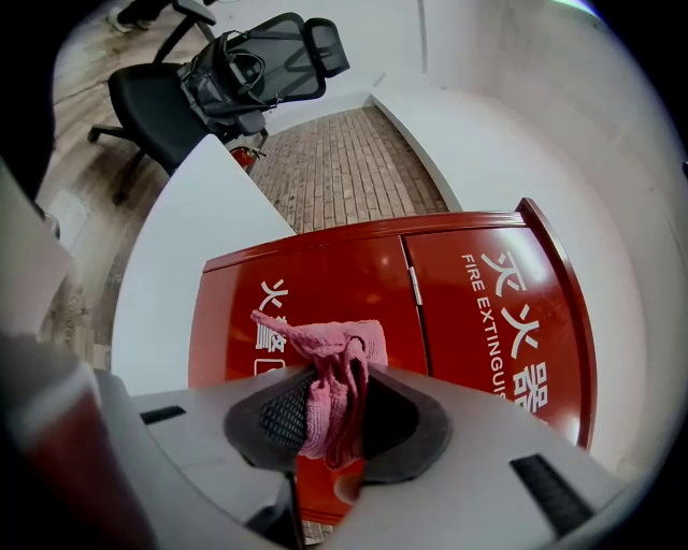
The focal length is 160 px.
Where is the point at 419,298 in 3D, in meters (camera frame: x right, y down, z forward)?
(0.071, 0.014, 0.136)

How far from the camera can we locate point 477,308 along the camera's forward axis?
0.119 meters

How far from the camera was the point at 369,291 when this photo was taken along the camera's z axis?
0.489 feet

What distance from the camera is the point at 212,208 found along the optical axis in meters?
0.259

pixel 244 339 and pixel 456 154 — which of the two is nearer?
pixel 244 339

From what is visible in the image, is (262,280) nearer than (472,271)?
No

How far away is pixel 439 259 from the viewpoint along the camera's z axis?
145 millimetres

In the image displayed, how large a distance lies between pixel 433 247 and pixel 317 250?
0.124 metres

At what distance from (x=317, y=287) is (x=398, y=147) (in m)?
1.335

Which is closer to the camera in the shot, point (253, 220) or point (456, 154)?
point (253, 220)

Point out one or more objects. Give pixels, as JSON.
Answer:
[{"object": "cloth", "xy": [328, 385]}]

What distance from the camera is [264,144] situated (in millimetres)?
1525

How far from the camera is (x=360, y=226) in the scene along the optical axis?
179 mm

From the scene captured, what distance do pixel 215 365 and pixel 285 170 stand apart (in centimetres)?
144.2

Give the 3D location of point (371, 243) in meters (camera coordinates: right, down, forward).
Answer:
(0.034, -0.042, 0.168)

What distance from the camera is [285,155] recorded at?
48.93 inches

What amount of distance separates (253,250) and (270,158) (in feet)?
5.642

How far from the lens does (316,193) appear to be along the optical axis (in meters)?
0.932
